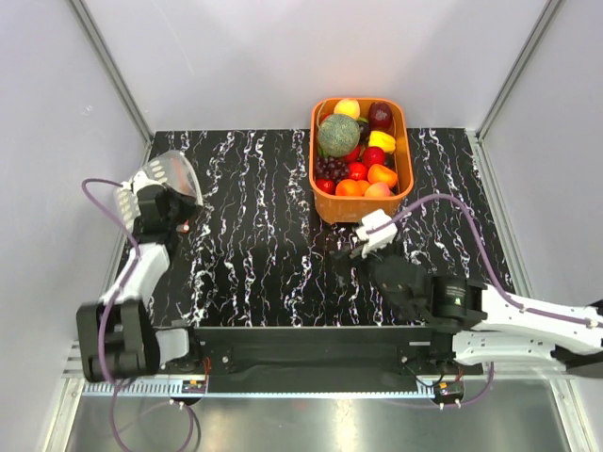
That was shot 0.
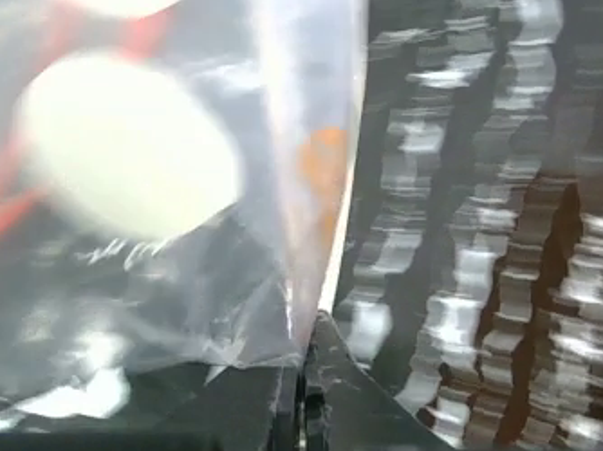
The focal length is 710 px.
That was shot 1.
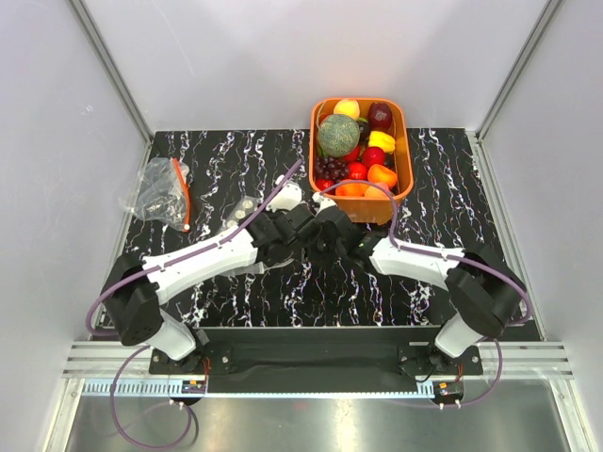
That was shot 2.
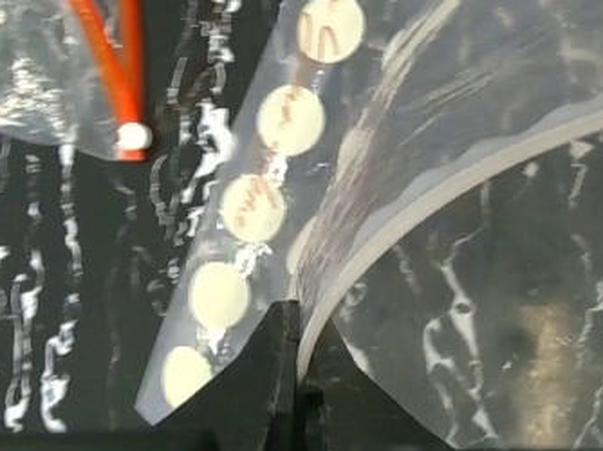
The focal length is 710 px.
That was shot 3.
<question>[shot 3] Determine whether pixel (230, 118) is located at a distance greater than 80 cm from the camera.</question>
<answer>No.</answer>
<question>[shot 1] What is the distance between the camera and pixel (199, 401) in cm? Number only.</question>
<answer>9.4</answer>
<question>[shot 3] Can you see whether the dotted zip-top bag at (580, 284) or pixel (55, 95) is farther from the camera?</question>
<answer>pixel (55, 95)</answer>
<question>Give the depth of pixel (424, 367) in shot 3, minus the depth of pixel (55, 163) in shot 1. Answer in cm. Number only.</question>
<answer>5.8</answer>
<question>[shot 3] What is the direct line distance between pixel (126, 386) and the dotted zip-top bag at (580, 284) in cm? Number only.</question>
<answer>26.5</answer>
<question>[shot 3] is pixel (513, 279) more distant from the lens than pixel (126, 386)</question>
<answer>No.</answer>
